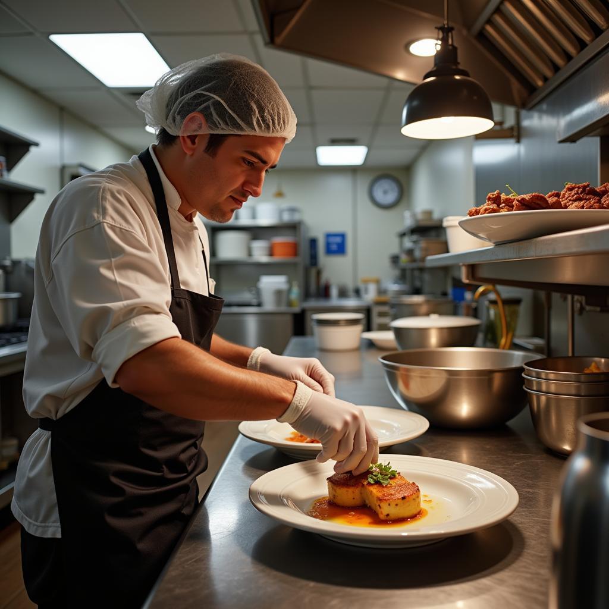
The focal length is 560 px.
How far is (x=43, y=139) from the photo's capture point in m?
5.02

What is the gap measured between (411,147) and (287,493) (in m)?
6.22

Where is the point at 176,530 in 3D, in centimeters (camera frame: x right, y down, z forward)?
(-28, 49, 122)

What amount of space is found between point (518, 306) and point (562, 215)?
1.88 m

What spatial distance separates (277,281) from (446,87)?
17.1 feet

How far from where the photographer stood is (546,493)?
3.42 ft

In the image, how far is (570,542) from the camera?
0.49 m

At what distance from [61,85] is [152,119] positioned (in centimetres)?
385

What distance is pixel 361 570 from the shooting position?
79 centimetres

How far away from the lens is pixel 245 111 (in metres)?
1.31

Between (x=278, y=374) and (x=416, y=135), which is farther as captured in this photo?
(x=416, y=135)

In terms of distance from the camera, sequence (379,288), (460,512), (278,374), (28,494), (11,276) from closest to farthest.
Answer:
1. (460,512)
2. (28,494)
3. (278,374)
4. (11,276)
5. (379,288)

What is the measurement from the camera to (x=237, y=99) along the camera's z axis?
131 cm

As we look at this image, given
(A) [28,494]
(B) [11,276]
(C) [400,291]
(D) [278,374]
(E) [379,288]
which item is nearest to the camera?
(A) [28,494]

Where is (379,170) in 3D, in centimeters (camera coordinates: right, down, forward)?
(105, -188, 783)

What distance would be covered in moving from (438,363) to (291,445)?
725mm

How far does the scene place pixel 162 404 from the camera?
0.98 meters

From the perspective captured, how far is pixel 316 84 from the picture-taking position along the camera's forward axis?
15.3 feet

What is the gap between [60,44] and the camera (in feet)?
12.8

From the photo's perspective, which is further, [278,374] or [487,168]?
[487,168]

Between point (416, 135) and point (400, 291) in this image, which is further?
point (400, 291)

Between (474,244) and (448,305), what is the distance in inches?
46.2

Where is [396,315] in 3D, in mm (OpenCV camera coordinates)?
(545, 65, 3293)
